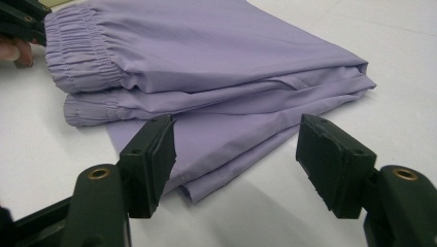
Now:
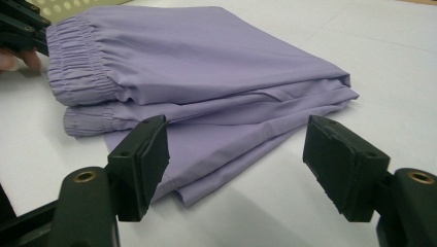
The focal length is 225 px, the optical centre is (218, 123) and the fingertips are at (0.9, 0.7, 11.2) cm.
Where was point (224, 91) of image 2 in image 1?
[237, 80]
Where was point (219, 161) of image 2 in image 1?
[230, 153]
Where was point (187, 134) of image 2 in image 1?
[197, 124]
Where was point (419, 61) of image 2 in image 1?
[431, 47]
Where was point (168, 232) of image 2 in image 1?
[174, 227]
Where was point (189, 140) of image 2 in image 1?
[199, 131]
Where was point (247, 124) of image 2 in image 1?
[260, 113]
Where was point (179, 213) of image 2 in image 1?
[186, 209]
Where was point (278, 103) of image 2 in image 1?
[293, 91]
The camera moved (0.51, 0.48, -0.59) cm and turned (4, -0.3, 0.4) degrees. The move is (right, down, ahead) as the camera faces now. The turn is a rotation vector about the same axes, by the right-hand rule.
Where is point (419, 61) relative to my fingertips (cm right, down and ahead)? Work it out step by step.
Match in image 1: (431, 47)
Lens distortion: small, but the shift is too small to rely on once the turn is undone
Depth by eye ≈ 22.3 cm
Right of the camera ≈ 20.2 cm
Down from the camera ≈ -6.2 cm
From the fingertips = (right, down, depth) - fingertips = (20.2, -6.2, 22.3) - (0.9, 0.7, 11.2) = (19.3, -6.9, 11.1) cm
Would closing now pinch that exact spot? no
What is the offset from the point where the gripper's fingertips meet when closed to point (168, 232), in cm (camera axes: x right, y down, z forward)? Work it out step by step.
Match in image 1: (174, 227)
Lens distortion: small
Without the rotation = (174, 227) rotated by (-4, 0.3, -0.4) degrees = (174, 247)
Shift in y = 247 - 232 = 15 px
Pixels from centre = 247 - 123 = 124 px
Depth = (focal length * move down - pixels from centre * move ahead) / shift = (225 * 0.48 - 124 * (-0.59)) / 15 = (108 - (-73.16)) / 15 = 181.16 / 15 = 12.1 cm
Right of the camera = (x - centre x) * depth / focal length = (168 - 218) * 12.1 / 225 = -2.7 cm
Down from the camera = (y - centre y) * depth / focal length = (232 - 123) * 12.1 / 225 = 5.9 cm
From the fingertips = (right, down, depth) - fingertips = (-2.7, 5.9, 12.1) - (0.9, 0.7, 11.2) = (-3.6, 5.2, 0.9) cm
Would closing now pinch that exact spot? no
